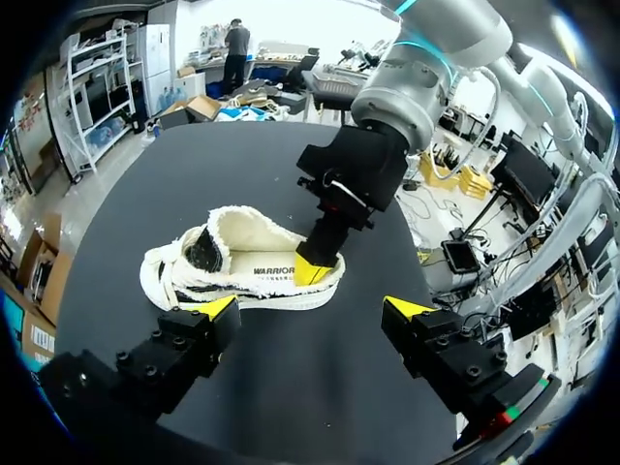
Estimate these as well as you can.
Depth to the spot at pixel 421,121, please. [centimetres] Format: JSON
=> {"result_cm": 16.0}
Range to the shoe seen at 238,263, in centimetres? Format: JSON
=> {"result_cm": 25.9}
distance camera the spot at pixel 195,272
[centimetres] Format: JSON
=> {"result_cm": 16.1}
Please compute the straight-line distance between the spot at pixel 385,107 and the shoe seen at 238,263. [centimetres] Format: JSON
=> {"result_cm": 25.3}
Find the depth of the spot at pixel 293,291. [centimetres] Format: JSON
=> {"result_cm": 19.8}
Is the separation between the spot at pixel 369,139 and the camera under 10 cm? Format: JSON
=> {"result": false}
